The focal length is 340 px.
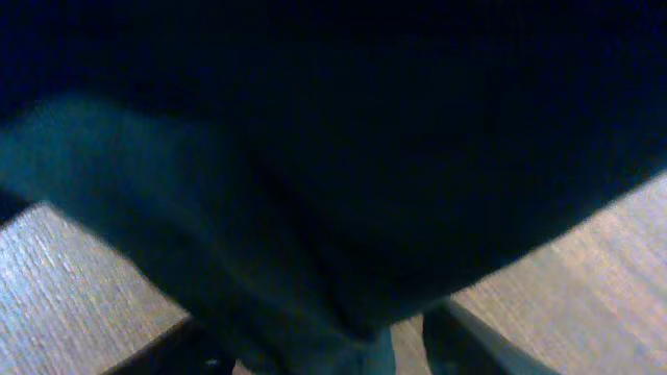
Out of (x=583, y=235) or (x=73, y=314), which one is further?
(x=583, y=235)

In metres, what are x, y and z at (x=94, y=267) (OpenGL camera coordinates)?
(-0.100, -0.034, -0.142)

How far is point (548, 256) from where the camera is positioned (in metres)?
0.19

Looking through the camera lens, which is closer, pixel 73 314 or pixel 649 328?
pixel 73 314

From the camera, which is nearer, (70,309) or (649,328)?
(70,309)

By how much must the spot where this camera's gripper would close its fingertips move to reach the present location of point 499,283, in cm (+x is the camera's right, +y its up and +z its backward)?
(9.0, -1.7, -8.3)

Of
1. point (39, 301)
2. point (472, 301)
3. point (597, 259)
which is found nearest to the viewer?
point (39, 301)

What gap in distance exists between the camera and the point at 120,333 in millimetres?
133

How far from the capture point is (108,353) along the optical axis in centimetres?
13.0

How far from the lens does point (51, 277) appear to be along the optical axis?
5.41 inches

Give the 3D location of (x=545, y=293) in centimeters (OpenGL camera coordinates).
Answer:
(11.6, -5.8, -18.1)

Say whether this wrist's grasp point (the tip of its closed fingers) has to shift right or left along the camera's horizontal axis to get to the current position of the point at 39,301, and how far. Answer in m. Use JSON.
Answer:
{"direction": "left", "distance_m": 0.115}

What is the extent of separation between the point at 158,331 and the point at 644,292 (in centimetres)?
25.9

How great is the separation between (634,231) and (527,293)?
0.10 m

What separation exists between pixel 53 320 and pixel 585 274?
26.2 centimetres

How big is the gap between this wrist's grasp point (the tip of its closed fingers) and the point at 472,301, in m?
0.11

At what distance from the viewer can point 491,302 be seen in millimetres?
172

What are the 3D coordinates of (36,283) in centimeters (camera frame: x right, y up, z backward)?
(-11.9, -3.9, -13.5)

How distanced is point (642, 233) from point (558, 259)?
7.5 centimetres

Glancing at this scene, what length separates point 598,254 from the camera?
0.658 ft

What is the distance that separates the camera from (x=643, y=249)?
210 millimetres

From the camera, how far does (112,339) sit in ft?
0.43

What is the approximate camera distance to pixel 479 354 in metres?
0.06

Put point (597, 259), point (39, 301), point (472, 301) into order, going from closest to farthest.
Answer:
1. point (39, 301)
2. point (472, 301)
3. point (597, 259)

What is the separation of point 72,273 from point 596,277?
10.50 inches
